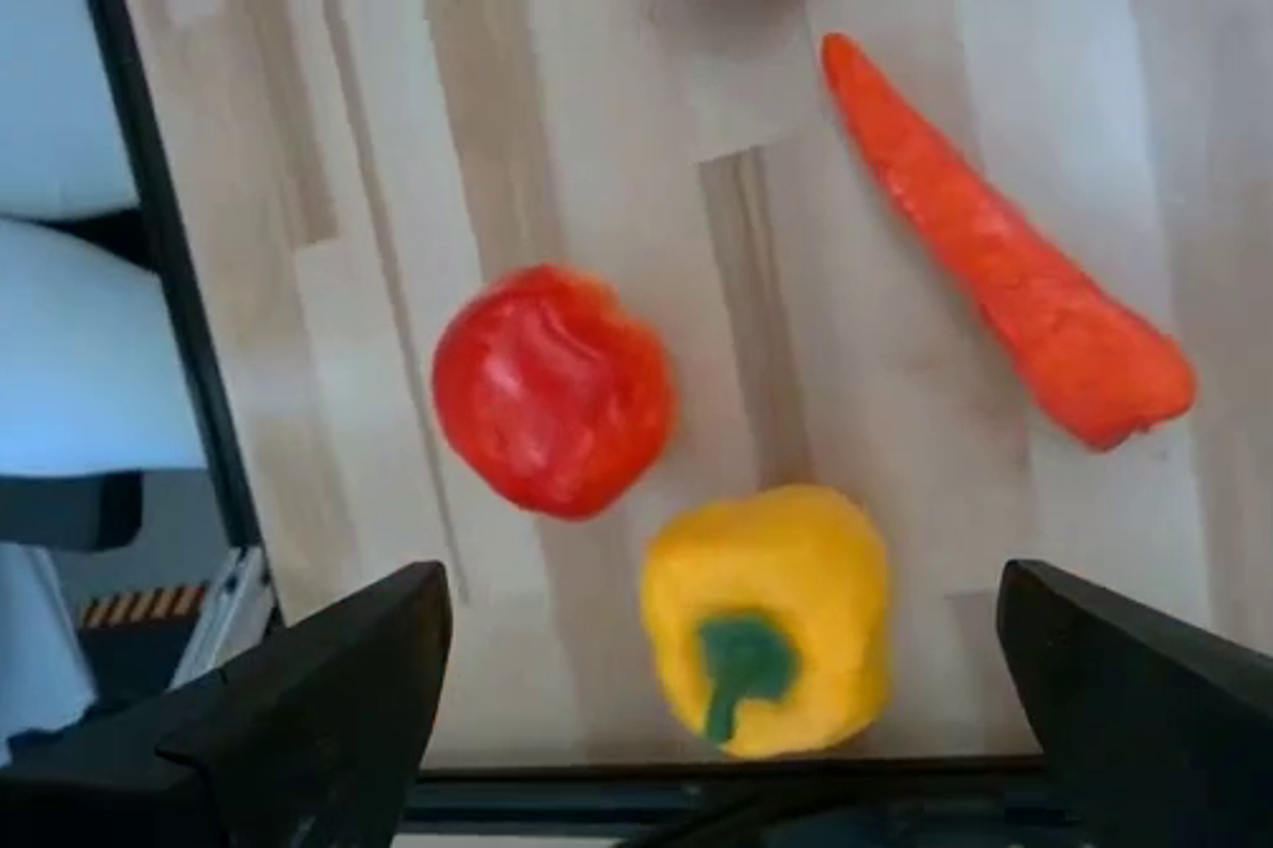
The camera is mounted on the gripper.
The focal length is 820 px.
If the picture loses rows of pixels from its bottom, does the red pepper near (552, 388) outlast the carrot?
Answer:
no
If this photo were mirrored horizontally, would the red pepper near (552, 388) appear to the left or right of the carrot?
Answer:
right
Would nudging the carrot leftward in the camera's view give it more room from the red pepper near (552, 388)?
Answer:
no
